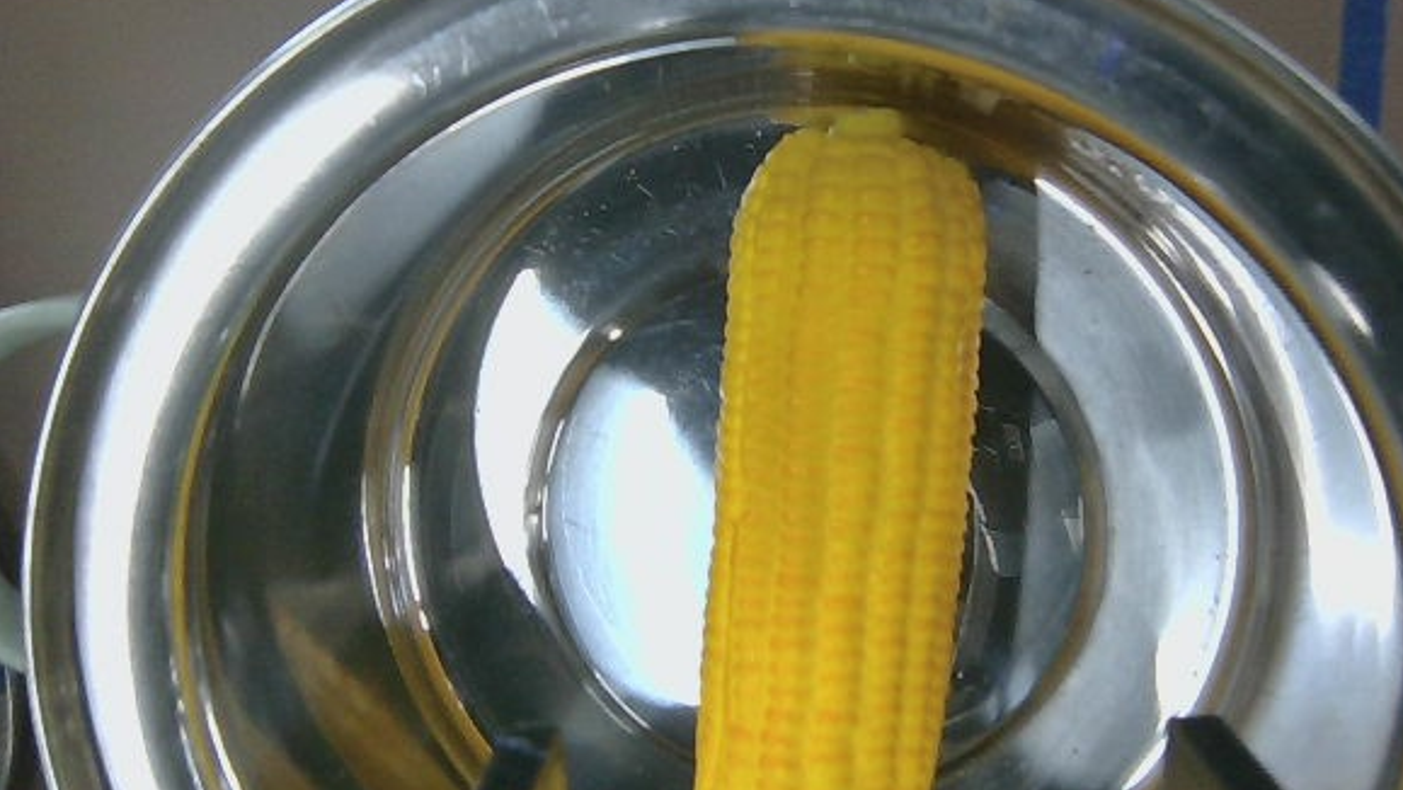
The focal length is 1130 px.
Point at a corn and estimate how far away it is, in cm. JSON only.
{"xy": [859, 231], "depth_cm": 18.7}
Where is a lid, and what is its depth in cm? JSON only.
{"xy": [374, 497], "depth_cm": 24.5}
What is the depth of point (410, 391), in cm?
24.5
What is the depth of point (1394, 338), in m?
0.152
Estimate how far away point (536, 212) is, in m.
0.234
